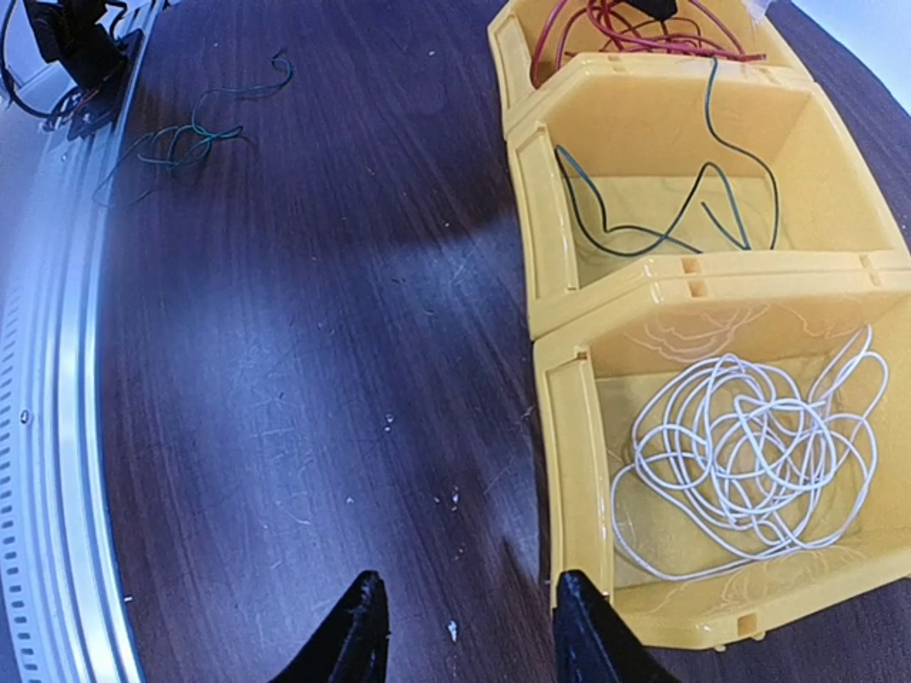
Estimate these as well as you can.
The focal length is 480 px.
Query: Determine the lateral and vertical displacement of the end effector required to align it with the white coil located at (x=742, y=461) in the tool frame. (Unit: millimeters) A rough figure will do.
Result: Right by 128 mm, then down by 44 mm.
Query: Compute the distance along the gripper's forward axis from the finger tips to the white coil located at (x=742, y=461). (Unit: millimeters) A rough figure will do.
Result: 93 mm.
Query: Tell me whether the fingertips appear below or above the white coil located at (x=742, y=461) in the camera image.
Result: Below.
